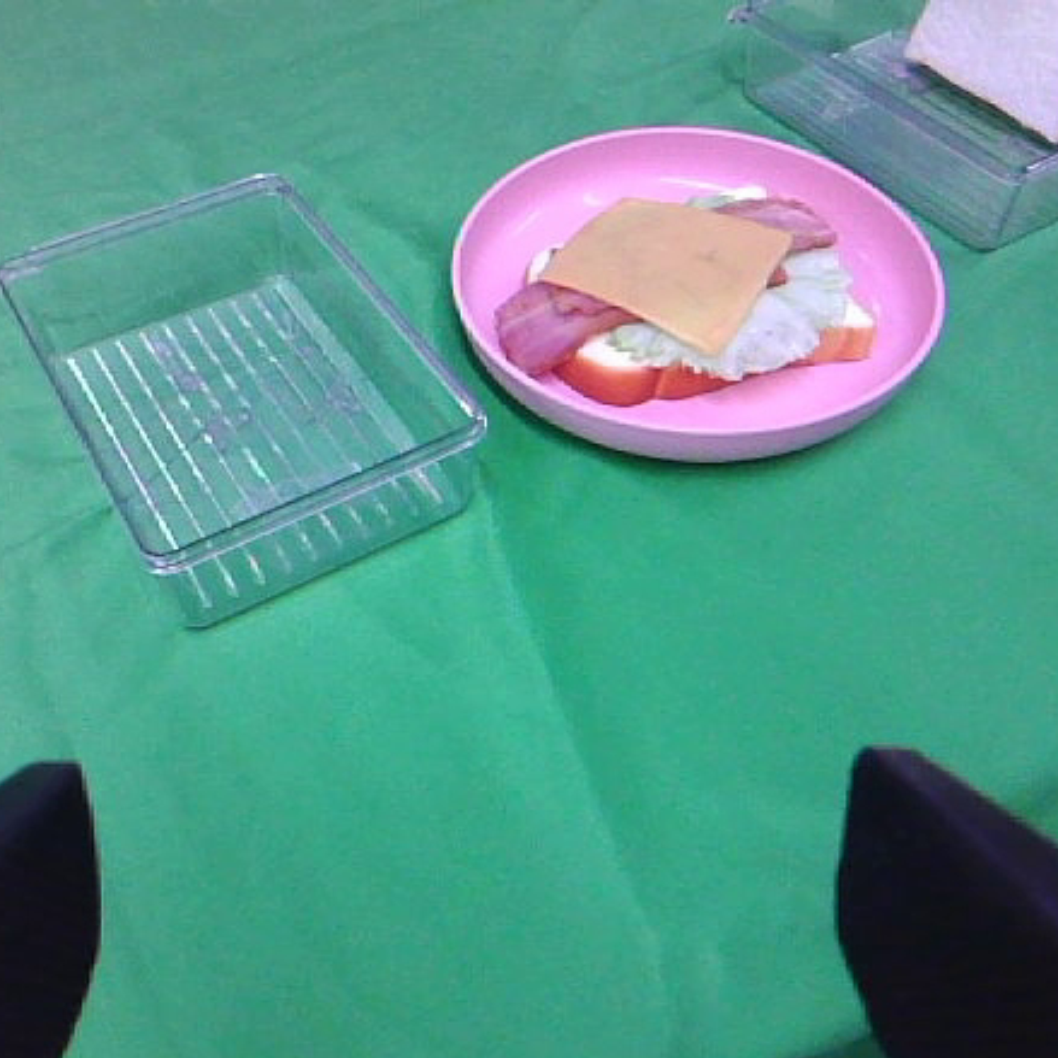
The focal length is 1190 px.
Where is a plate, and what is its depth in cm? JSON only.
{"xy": [782, 410], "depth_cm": 49.8}
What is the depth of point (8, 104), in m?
0.67
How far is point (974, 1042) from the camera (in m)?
0.10
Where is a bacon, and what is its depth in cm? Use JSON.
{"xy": [545, 324], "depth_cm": 50.9}
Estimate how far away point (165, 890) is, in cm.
37.2
